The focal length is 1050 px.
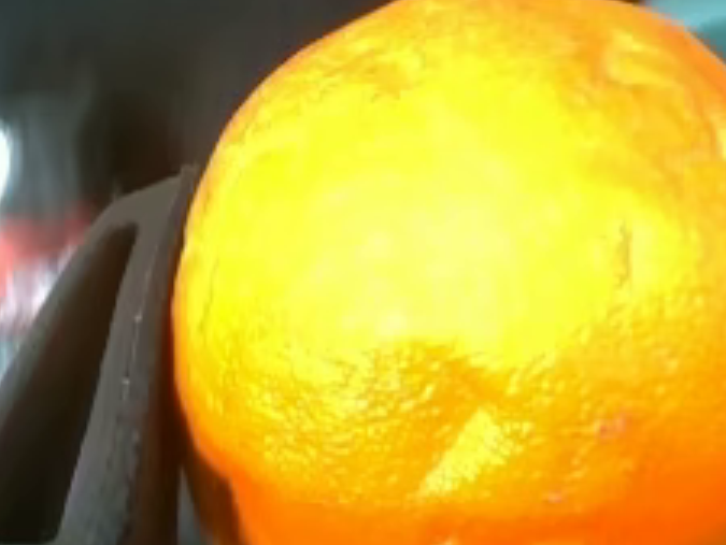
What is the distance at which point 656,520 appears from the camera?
0.079 meters

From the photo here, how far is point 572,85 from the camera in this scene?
0.288 feet

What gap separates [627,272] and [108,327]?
52mm

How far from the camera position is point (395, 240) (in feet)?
0.265

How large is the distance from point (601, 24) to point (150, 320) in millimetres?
50

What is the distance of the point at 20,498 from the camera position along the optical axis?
0.089 m

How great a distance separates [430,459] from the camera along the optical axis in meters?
0.078

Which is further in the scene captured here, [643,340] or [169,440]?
[169,440]

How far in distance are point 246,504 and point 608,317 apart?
3.4cm

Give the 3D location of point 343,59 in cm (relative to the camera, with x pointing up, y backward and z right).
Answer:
(2.0, -9.7, -0.2)

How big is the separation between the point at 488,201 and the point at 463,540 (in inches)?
1.02

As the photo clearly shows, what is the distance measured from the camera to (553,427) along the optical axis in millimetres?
76

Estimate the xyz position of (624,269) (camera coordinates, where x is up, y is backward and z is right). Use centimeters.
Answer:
(0.0, -7.8, 2.0)

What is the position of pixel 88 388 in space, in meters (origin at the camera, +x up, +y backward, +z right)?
(-0.011, -0.099, -0.025)

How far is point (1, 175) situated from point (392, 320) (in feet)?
0.676

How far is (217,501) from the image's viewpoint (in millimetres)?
92

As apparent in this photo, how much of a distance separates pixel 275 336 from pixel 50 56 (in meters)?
0.242

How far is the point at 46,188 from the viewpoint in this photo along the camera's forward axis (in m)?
0.263

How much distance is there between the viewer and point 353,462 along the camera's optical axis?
0.080 meters
